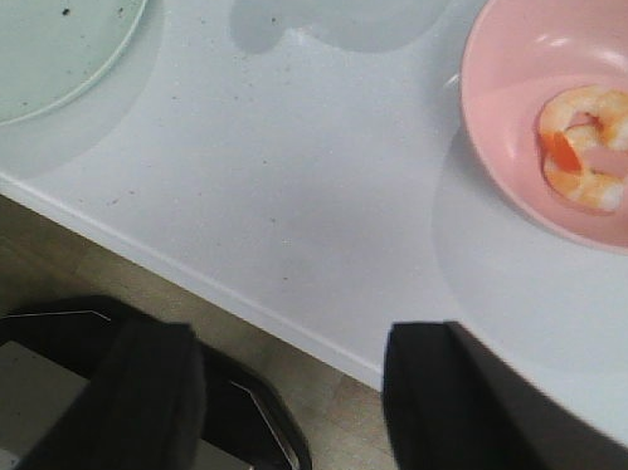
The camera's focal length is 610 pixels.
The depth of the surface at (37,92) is 304 mm.
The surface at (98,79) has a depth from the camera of 299 mm.
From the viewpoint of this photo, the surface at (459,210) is 300 mm away.
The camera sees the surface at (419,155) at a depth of 304 mm.
